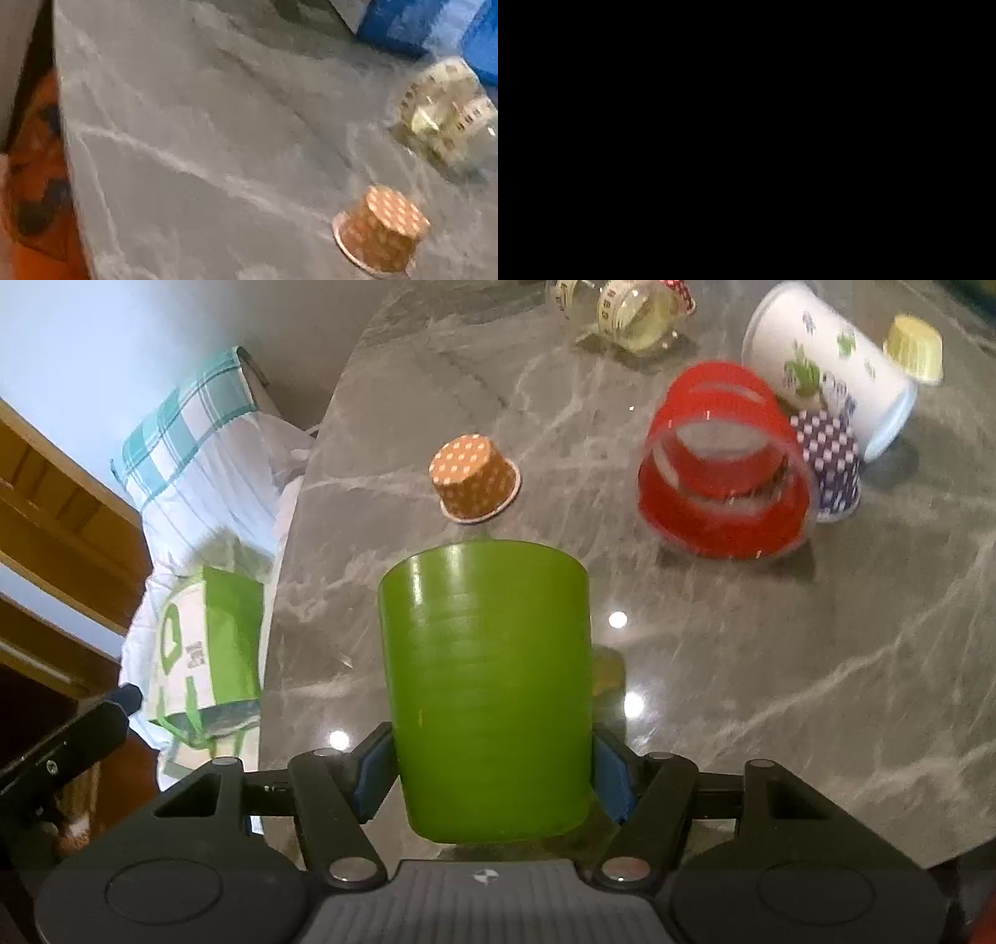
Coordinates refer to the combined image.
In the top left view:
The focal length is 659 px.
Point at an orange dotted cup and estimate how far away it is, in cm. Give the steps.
Pixel: (381, 232)
Endpoints: (354, 262), (413, 203)
Apparent size = sqrt((413 - 354)**2 + (262 - 203)**2) = 83 px
True size ~ 4.6 cm
Depth = focal length * true size / apparent size = 659 * 4.6 / 83 = 36.5 cm
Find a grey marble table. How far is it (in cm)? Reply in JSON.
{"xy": [202, 130], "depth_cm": 38.3}
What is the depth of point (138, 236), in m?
0.29
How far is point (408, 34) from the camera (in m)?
0.63
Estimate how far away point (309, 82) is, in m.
0.50
